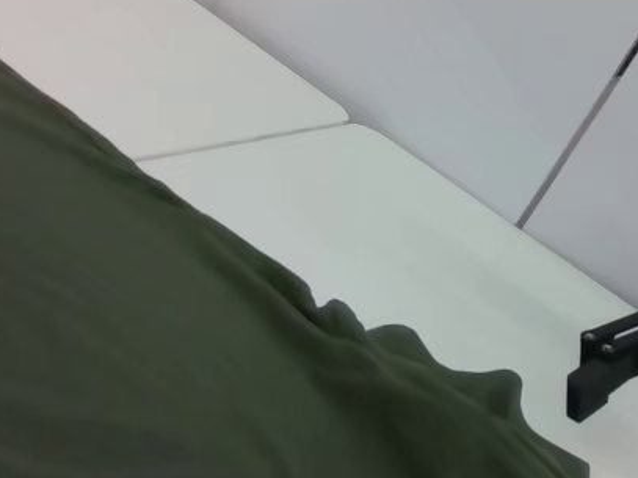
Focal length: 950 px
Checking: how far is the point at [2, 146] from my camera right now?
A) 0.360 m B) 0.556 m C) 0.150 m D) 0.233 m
B) 0.556 m
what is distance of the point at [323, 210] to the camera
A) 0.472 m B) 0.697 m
B) 0.697 m
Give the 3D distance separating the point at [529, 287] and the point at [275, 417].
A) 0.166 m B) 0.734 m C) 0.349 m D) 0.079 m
C) 0.349 m
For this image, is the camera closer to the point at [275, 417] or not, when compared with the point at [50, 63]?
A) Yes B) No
A) Yes
